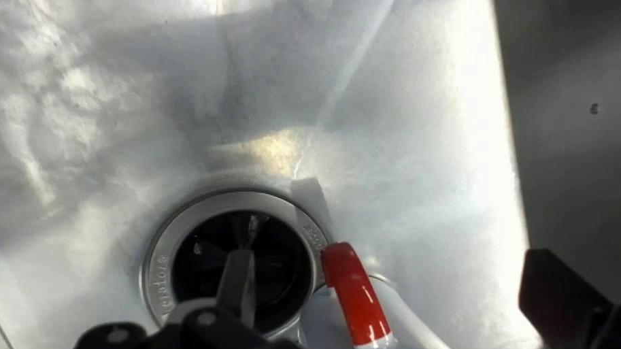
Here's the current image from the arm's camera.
### the surface at (568, 101) vs the handle at (356, 300), which is further away
The surface at (568, 101).

### What's the 3D distance the drain at (284, 257) to the handle at (356, 300)? Roughly is fine.
10 cm.

### In the actual world, the surface at (149, 24) is how far from the surface at (432, 259)? Roughly is fine.
22 cm.

### How far is the surface at (207, 11) from where the picture was taken? Roughly is fine.
26 cm.

### For this image, determine the depth of the drain at (284, 257). Roughly is fine.
31 cm.

### Camera distance of the surface at (432, 259)? Roughly is fine.
32 cm.

